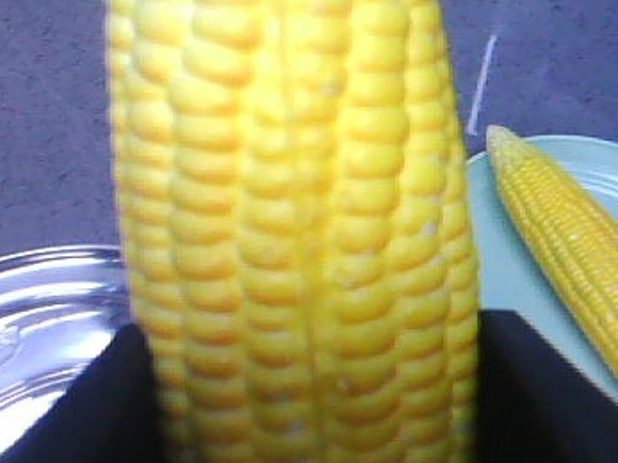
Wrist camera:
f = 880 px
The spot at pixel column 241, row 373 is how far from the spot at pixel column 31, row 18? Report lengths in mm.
About 541 mm.
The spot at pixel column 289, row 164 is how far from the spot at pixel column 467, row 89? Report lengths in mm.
About 504 mm.
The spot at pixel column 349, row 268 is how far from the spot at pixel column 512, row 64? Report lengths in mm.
About 519 mm.
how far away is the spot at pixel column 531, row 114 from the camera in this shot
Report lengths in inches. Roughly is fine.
About 22 in.
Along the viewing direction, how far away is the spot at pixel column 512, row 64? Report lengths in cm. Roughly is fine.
About 58 cm.
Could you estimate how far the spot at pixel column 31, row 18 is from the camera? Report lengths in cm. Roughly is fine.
About 58 cm.
